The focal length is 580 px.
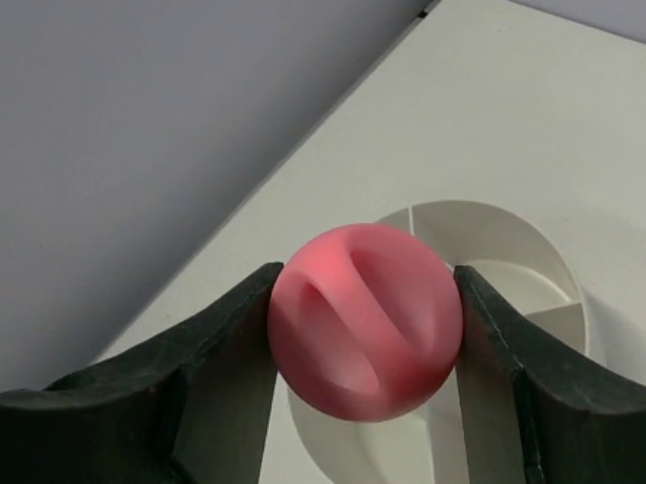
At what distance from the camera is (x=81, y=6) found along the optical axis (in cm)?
41.9

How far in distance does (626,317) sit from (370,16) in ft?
1.241

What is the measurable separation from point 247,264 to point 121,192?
12.8 centimetres

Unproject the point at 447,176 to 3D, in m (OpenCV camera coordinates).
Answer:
(0.091, -0.048, 0.413)

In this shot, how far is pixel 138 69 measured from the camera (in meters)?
0.461

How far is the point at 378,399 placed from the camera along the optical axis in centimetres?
11.6

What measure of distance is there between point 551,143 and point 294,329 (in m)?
0.316

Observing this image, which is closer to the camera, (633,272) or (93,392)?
(93,392)

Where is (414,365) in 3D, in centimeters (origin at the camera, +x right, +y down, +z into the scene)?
(1.8, 2.4, 11.4)

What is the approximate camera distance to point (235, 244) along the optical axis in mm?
495

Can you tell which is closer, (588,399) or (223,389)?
(588,399)

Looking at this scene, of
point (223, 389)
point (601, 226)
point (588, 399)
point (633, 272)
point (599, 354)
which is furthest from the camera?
point (601, 226)

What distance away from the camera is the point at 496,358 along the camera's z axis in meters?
0.086

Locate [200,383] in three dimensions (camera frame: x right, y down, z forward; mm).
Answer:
(-17, 20, 87)

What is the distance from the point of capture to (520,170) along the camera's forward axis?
38.2cm

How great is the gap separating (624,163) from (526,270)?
0.372ft

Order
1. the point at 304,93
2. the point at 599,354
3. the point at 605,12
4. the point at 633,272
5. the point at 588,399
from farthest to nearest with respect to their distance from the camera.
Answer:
the point at 304,93 → the point at 605,12 → the point at 633,272 → the point at 599,354 → the point at 588,399

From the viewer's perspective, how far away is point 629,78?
370 mm

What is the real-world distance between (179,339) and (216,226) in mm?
481

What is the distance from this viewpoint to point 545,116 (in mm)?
392

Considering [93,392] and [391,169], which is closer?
[93,392]

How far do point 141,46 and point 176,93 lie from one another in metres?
0.048

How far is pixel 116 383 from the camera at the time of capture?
8.0cm
